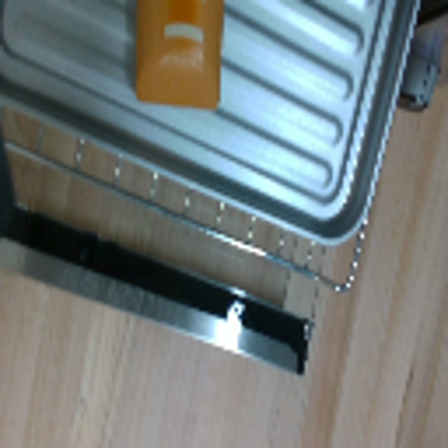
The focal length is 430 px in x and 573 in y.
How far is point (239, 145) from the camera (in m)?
0.281
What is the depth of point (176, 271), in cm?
34.3
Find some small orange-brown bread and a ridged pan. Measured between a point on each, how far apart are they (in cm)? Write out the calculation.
Small orange-brown bread: at (180, 50), depth ~ 22.9 cm
Ridged pan: at (264, 131), depth ~ 28.3 cm
Gap across the image ~ 5.5 cm
Depth gap = 28.3 - 22.9 = 5.4 cm
Total distance = sqrt(gap across the image**2 + depth gap**2) = sqrt(5.5**2 + 5.4**2) = 7.7 cm
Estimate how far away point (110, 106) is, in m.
0.261
